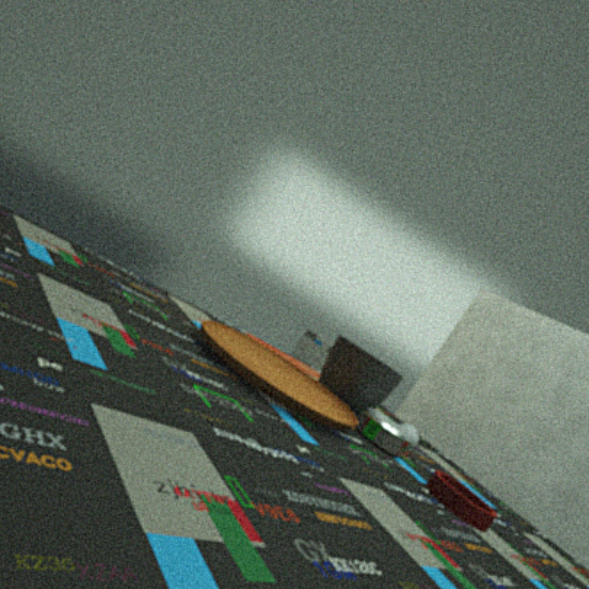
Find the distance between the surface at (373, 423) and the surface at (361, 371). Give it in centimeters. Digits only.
9.3
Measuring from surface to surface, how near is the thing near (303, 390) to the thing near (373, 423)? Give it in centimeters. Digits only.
2.1
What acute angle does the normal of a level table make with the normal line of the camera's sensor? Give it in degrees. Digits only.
89
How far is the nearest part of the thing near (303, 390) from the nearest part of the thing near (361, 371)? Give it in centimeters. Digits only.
1.8
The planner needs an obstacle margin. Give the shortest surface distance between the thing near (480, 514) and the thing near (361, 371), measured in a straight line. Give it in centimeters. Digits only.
15.1
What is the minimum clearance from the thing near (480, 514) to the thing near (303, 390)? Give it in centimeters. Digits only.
12.0
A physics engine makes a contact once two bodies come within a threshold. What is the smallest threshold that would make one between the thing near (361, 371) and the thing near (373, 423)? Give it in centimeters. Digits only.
1.5
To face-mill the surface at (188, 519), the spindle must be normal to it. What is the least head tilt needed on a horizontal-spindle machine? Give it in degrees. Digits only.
90
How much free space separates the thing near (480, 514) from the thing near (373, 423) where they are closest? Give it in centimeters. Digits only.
5.5
